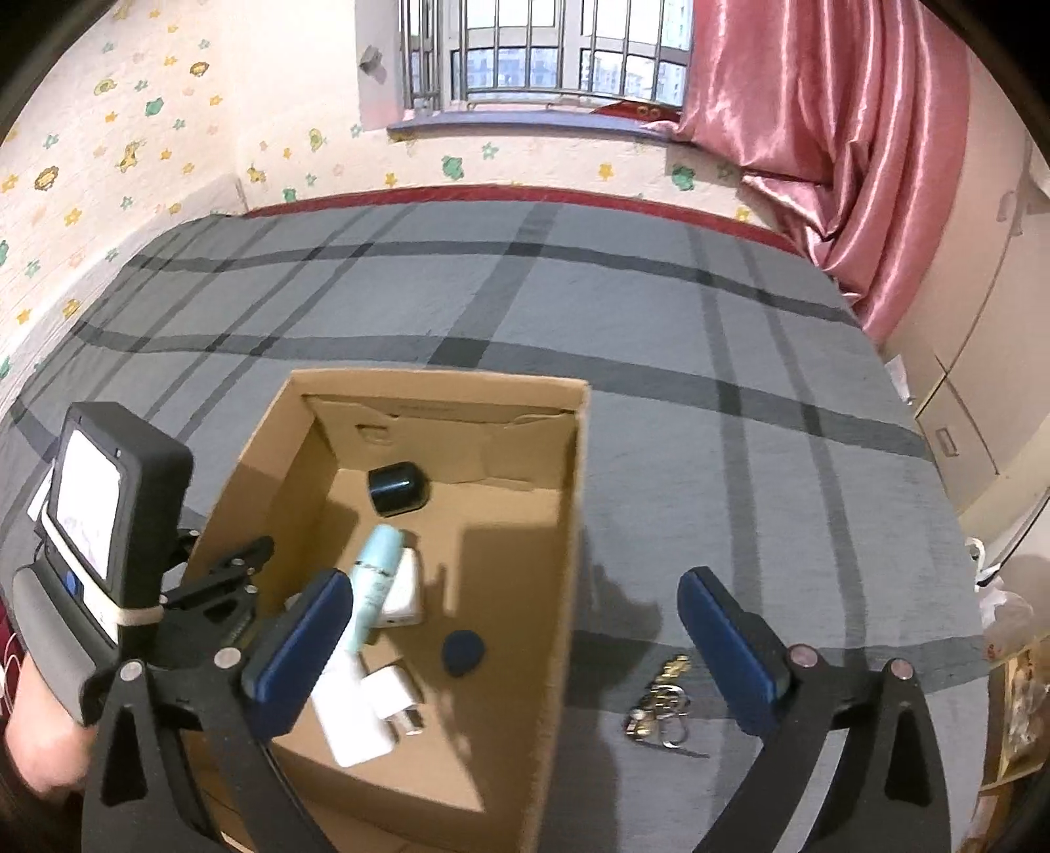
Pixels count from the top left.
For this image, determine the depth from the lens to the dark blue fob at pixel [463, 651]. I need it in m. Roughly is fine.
approx. 0.24 metres
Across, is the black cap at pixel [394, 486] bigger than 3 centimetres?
yep
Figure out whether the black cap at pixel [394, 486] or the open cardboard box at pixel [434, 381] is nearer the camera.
the open cardboard box
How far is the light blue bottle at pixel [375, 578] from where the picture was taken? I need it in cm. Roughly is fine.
approx. 23 centimetres
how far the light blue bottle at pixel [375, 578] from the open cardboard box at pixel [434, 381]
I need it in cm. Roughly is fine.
approx. 13 centimetres
